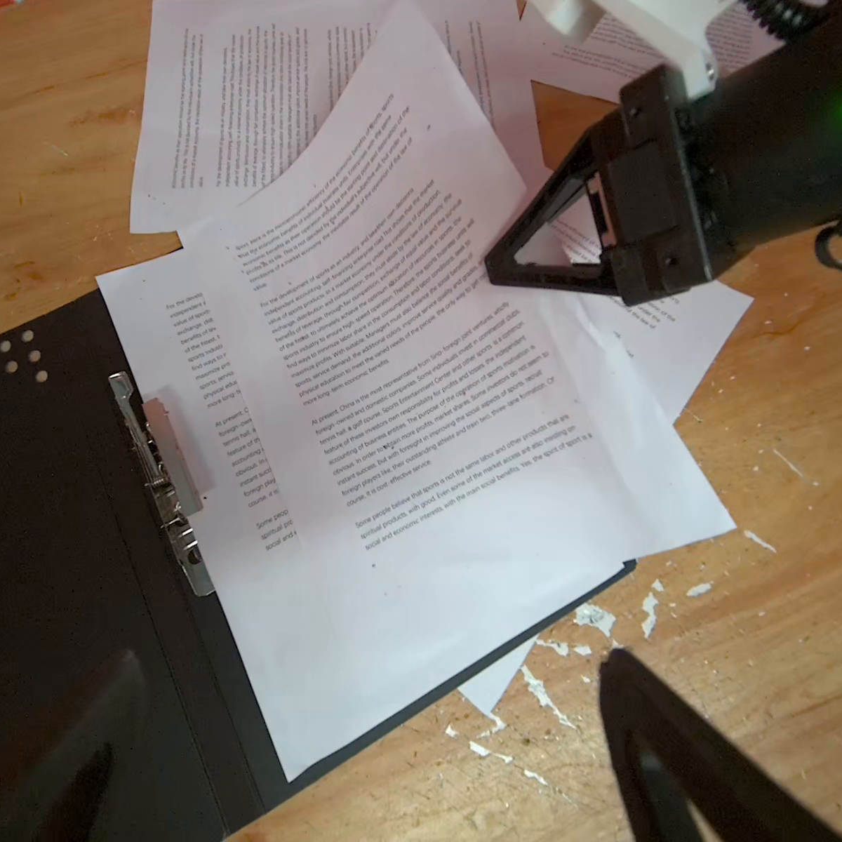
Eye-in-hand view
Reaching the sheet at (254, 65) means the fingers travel 0.081 m to the left, 0.146 m up and 0.386 m forward.
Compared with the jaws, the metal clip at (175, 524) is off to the left.
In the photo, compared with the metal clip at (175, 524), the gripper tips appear lower.
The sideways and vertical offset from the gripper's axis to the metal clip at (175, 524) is 0.108 m to the left and 0.094 m down.
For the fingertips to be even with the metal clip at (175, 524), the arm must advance 0.159 m.
